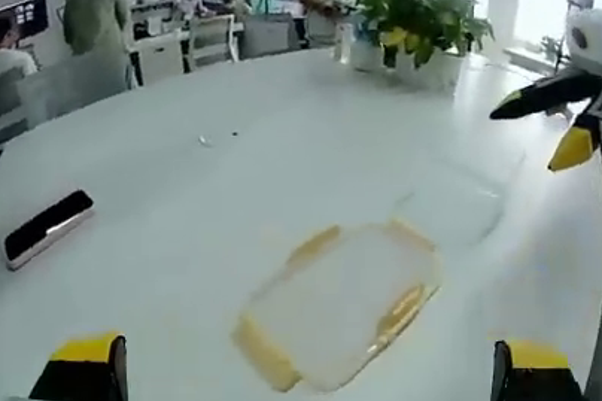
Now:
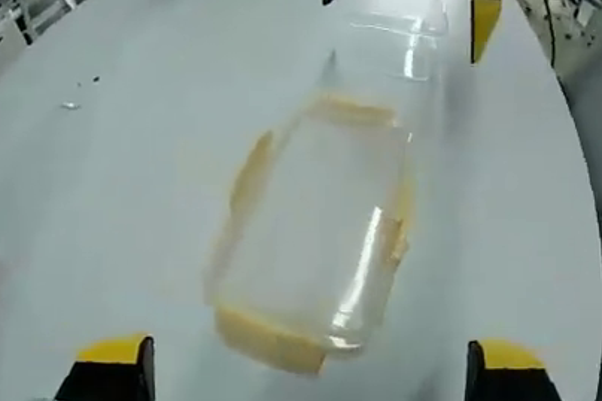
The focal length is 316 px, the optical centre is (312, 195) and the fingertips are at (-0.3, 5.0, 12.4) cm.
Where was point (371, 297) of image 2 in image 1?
[353, 360]
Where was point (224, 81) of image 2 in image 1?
[328, 179]
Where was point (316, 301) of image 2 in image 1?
[312, 346]
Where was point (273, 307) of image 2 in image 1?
[279, 335]
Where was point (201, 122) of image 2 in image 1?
[297, 201]
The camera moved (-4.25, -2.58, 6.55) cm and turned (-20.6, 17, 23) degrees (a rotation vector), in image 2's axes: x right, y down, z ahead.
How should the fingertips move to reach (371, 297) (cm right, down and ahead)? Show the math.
Match in image 1: (353, 360)
Lens distortion: too large to triangulate
Depth by eye ≈ 17.5 cm
Right of the camera ≈ 3.5 cm
Down from the camera ≈ 5.9 cm
From the fingertips = (right, down, depth) − fingertips = (3.5, 5.9, 17.5) − (-0.3, 5.0, 12.4) = (3.8, 0.9, 5.1) cm
Between the fingers? no
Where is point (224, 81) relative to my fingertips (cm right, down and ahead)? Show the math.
Match in image 1: (328, 179)
Lens distortion: too large to triangulate
Depth by eye ≈ 29.7 cm
Right of the camera ≈ -8.9 cm
Down from the camera ≈ -11.6 cm
From the fingertips = (right, down, depth) − fingertips = (-8.9, -11.6, 29.7) − (-0.3, 5.0, 12.4) = (-8.6, -16.6, 17.3) cm
Between the fingers? no
